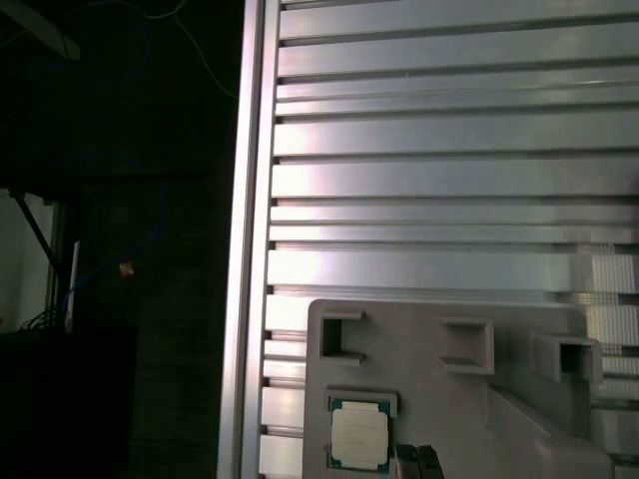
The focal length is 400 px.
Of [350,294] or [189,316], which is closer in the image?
[350,294]

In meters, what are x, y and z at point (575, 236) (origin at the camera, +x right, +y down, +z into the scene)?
(0.218, -0.008, 0.333)

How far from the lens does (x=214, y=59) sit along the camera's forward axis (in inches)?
52.02

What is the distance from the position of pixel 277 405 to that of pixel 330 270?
12.4 cm

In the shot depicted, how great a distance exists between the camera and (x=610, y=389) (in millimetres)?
314

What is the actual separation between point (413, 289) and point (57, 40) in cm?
160.1

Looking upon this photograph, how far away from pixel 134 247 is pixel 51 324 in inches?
13.93

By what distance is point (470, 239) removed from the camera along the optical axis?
0.339 m

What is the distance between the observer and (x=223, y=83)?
1.314 metres

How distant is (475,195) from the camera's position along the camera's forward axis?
0.340 m

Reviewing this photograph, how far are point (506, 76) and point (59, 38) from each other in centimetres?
157.6

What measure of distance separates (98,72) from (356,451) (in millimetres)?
1503

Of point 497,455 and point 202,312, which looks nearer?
point 497,455

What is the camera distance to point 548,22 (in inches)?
13.46

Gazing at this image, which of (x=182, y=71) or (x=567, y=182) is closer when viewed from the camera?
(x=567, y=182)

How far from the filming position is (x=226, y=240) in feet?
4.144

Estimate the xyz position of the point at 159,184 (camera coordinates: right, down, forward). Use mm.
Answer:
(-526, -202, 1298)

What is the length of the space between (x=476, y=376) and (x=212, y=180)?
3.674ft

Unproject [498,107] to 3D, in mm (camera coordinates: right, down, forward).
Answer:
(156, -120, 340)

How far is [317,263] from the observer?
342mm

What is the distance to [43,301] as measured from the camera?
124.8 centimetres
